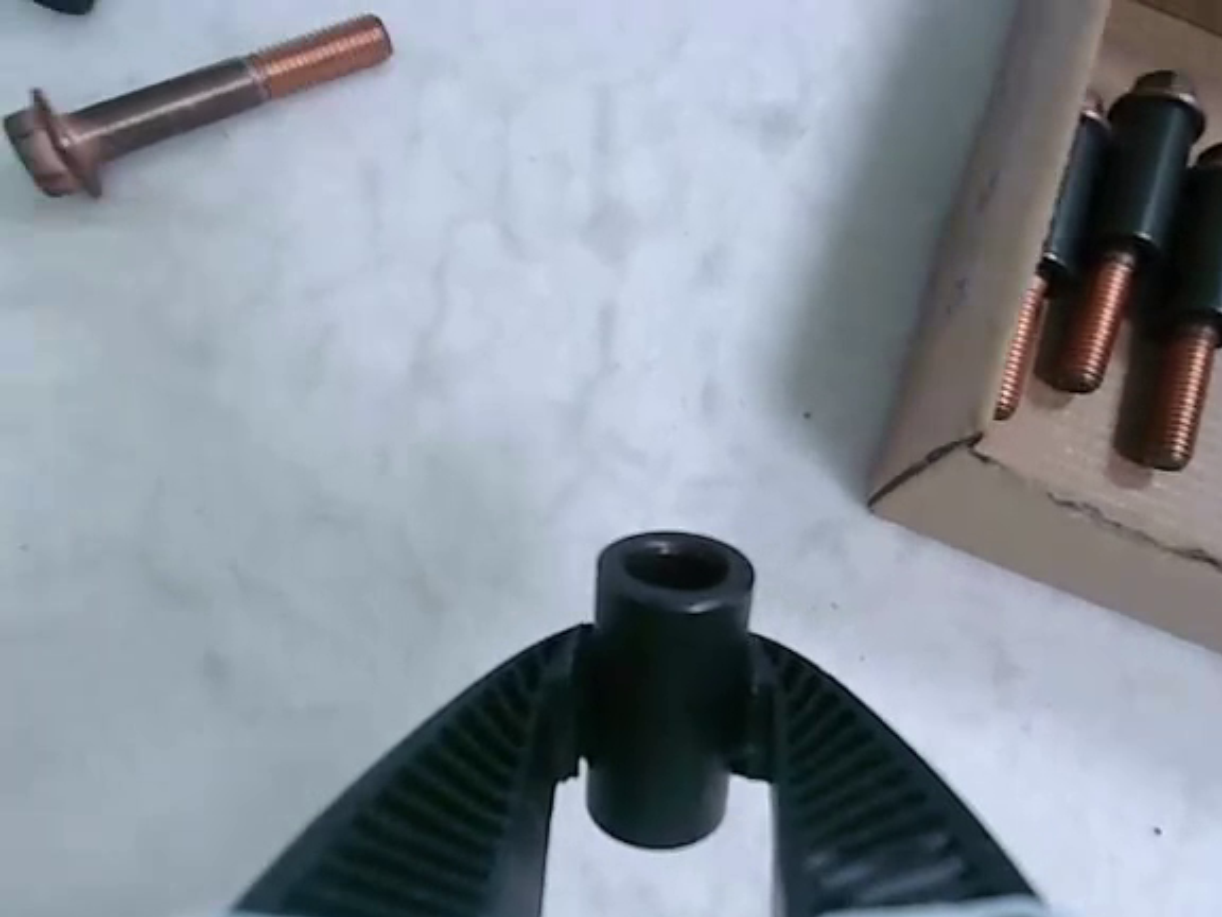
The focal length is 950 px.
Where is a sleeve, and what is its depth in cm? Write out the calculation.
Location: (665, 693)
Endpoints: (659, 848), (675, 532)
Apparent size = sqrt((675 - 659)^2 + (848 - 532)^2) = 316 px
Actual size ≈ 4.2 cm
Distance from the camera = focal length * actual size / apparent size = 950 * 4.2 / 316 = 12.6 cm
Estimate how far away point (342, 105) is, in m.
0.201
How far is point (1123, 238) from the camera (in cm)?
20.3
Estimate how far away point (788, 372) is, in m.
0.201
